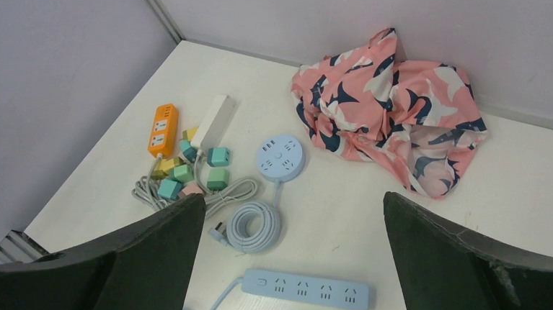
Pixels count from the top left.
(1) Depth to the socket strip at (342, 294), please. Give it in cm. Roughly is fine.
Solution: 53
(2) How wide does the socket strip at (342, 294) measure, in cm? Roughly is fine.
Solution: 4
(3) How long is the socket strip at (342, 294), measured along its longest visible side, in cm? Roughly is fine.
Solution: 23
